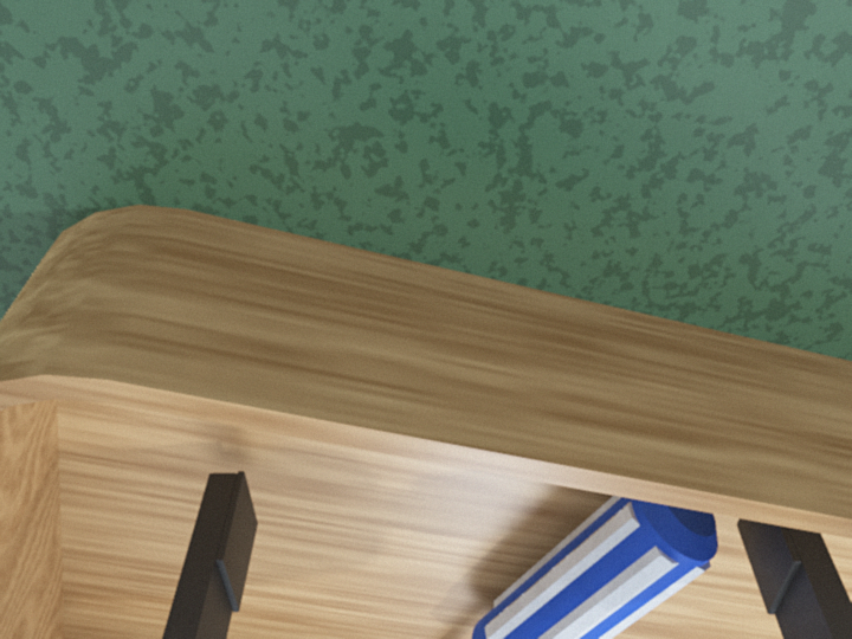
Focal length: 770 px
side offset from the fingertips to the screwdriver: 0.8in to the right
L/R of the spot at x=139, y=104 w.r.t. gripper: left
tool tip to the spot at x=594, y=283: 1.7in
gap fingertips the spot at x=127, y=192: 3.1in
